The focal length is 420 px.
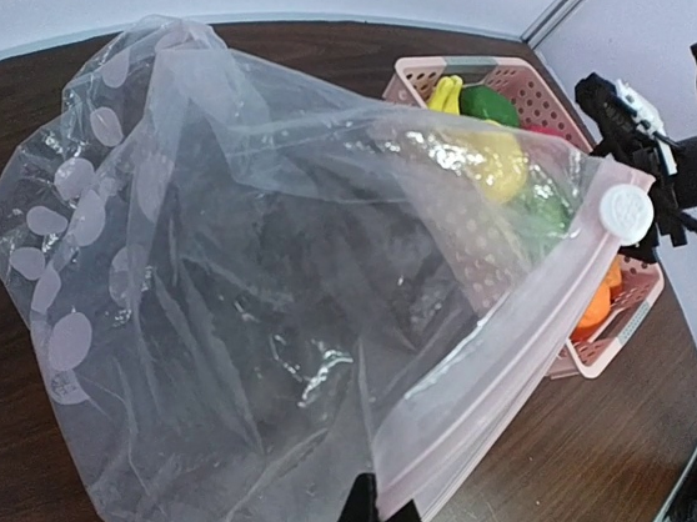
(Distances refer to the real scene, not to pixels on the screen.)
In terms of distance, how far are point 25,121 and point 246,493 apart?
1.073 feet

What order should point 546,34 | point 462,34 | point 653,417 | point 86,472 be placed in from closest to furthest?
1. point 86,472
2. point 653,417
3. point 462,34
4. point 546,34

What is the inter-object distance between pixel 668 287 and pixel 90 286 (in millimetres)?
711

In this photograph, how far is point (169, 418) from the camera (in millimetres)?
230

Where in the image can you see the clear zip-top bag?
[229,301]

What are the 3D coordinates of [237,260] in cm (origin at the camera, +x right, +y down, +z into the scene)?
(-7.6, -0.1, 28.2)

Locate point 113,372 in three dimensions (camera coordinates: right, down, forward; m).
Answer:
(-0.148, 0.068, 0.229)

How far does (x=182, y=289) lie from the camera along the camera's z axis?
264mm

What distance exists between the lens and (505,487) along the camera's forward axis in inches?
11.49

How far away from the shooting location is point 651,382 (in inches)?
16.25

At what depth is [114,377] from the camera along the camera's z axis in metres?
0.23

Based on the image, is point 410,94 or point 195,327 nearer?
point 195,327

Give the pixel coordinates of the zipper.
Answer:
(515, 339)

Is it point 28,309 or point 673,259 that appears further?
point 673,259

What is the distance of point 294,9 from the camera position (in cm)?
43.8

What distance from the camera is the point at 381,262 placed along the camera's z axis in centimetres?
28.1

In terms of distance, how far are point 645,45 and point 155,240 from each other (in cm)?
72.7

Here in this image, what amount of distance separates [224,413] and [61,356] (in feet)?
0.37

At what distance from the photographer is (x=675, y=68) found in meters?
0.47
